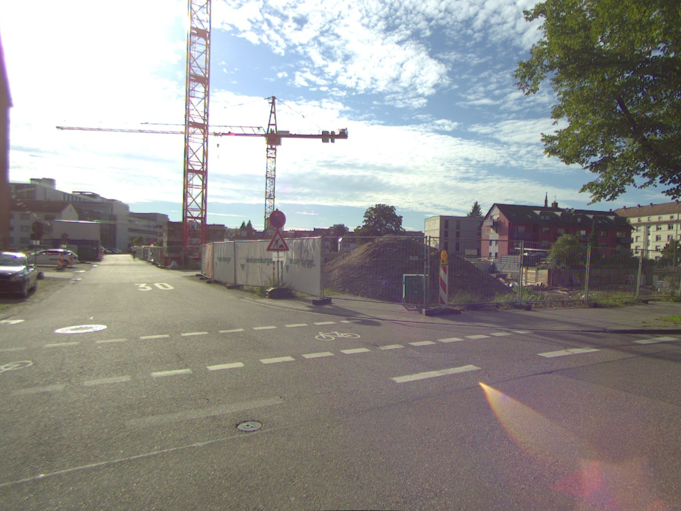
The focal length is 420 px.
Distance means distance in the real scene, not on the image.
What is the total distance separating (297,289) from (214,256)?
7393 millimetres

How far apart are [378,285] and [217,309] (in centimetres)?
759

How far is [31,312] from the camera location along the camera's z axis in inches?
425

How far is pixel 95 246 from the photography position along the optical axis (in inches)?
2786

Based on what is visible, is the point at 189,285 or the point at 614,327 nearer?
the point at 614,327

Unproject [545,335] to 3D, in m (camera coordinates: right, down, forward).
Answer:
(4.17, 1.56, 8.27)

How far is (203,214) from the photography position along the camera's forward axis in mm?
43014

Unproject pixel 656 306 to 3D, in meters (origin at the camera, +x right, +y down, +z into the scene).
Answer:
(10.90, 1.70, 13.86)

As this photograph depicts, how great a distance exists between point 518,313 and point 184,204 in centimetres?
3765

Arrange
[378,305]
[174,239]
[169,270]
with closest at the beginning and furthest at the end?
[378,305] < [169,270] < [174,239]

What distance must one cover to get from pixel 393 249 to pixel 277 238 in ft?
20.6

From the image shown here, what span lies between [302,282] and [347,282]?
13.2 ft

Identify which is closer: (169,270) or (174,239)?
(169,270)

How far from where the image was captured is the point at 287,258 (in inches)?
592

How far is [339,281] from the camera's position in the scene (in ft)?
59.3

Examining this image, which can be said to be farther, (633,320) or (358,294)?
(358,294)

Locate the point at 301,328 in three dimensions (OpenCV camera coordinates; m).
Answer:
(-0.81, 1.46, 8.78)

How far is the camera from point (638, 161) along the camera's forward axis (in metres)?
13.8

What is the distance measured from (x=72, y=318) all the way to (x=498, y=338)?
928 centimetres

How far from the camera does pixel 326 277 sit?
18834 mm

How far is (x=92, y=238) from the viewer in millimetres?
65964

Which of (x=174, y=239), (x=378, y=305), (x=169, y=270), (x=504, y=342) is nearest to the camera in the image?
(x=504, y=342)

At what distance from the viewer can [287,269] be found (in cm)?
1506
